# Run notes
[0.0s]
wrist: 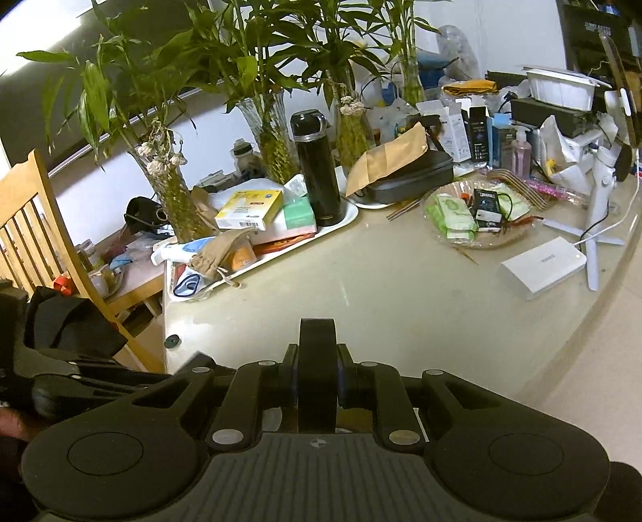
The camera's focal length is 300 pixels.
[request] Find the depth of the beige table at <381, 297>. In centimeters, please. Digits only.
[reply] 44.1
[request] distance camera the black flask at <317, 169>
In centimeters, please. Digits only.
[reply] 55.3
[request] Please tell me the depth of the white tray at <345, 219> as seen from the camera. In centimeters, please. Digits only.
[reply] 62.6
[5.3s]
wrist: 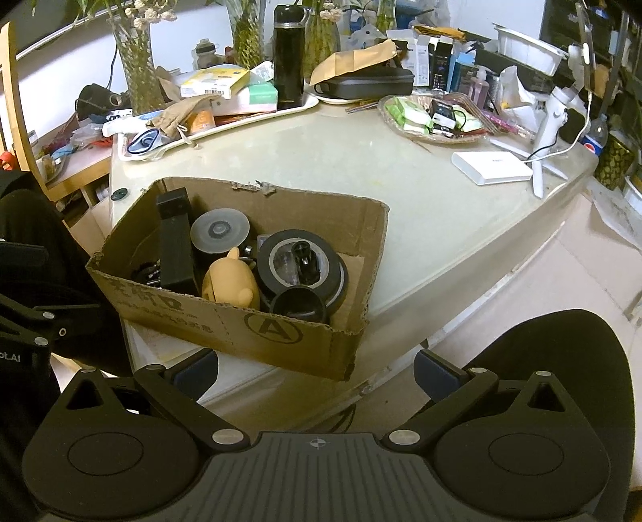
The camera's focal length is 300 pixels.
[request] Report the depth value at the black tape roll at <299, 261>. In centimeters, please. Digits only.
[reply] 26.2
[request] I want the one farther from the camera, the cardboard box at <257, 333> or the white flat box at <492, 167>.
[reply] white flat box
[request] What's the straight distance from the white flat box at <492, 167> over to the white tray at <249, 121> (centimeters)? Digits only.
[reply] 44.3
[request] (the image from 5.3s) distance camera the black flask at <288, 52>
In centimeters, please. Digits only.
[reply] 47.0
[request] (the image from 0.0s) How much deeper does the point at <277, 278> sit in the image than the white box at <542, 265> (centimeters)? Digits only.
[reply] 17.1
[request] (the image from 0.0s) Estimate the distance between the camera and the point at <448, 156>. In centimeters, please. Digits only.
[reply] 57.9
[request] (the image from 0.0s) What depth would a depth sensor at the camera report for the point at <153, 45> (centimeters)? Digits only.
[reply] 38.9
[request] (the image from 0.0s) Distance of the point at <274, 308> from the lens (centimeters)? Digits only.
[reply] 48.1
